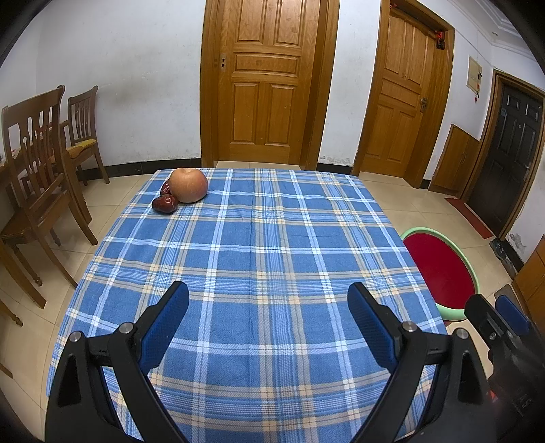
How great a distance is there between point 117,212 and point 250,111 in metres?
1.334

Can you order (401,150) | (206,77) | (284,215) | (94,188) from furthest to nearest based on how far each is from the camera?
(401,150) → (94,188) → (206,77) → (284,215)

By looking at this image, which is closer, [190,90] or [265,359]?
[265,359]

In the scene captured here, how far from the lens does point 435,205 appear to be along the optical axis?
5.581ft

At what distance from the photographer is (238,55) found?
1265 millimetres

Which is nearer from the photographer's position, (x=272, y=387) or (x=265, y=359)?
(x=272, y=387)

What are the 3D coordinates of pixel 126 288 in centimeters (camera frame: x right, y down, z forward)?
(-19.1, 8.4, 22.3)

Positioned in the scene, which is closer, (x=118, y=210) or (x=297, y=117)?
(x=118, y=210)

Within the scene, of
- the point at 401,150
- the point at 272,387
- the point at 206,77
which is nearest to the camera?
the point at 272,387

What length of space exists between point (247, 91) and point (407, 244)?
165.6 centimetres

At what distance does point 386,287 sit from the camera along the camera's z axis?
261mm

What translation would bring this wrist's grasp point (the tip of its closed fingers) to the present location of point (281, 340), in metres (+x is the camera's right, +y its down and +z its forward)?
(0.013, 0.089, 0.070)

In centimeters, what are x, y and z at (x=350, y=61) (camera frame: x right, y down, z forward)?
(61.2, -125.0, 114.5)

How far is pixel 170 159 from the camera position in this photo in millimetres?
1577

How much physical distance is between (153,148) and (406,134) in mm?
2493

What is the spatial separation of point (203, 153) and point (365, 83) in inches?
56.98

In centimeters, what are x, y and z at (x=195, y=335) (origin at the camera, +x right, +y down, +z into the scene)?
(-8.1, 11.9, 19.4)

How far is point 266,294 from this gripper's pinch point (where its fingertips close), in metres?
0.127

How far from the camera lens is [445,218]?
4.997 ft

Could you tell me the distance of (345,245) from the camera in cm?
32.4

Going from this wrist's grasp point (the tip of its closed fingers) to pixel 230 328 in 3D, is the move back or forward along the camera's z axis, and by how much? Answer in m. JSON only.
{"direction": "forward", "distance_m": 0.077}

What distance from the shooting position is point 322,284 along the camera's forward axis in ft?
0.865

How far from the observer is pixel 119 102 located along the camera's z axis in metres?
1.149

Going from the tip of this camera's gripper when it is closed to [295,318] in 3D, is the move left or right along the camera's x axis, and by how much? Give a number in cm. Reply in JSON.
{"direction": "right", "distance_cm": 3.0}

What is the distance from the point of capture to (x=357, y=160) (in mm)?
1726

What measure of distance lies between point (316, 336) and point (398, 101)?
2240 mm

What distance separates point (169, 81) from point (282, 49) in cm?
91.8
